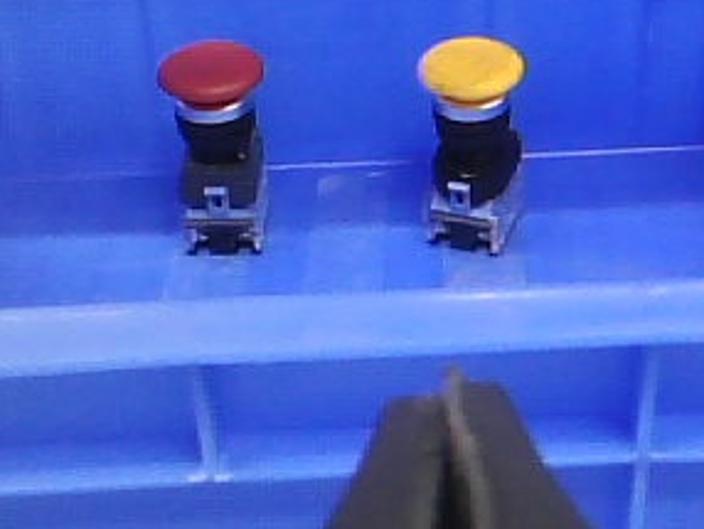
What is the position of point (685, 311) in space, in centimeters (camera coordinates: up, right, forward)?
(-0.7, 4.6, 16.5)

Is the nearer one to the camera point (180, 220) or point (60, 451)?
point (60, 451)

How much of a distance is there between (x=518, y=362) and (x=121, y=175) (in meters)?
0.36

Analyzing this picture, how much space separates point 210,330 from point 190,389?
0.049 feet

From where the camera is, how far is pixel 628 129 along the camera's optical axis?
0.49 m

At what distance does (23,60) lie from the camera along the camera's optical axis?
480 mm

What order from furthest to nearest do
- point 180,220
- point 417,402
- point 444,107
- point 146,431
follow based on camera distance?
1. point 180,220
2. point 444,107
3. point 146,431
4. point 417,402

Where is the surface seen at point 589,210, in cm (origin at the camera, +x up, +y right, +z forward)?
(2.1, 9.2, 46.4)

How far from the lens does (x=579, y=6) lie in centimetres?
45.7

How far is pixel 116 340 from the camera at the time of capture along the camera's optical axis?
6.61 inches

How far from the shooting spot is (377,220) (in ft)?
1.55

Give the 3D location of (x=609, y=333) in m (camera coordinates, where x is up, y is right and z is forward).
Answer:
(-0.009, 0.035, 0.164)

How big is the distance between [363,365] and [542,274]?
27.1 centimetres

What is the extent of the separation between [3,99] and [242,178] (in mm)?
114

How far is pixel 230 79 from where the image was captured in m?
0.42

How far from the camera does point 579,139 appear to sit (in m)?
0.49

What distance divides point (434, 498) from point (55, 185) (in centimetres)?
43.4

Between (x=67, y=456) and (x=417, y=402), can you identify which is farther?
(x=67, y=456)

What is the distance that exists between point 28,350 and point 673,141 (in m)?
0.37

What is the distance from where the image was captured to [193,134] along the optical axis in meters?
0.43

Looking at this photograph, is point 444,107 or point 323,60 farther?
point 323,60

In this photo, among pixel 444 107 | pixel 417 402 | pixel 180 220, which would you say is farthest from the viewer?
pixel 180 220

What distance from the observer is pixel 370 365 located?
0.17 metres
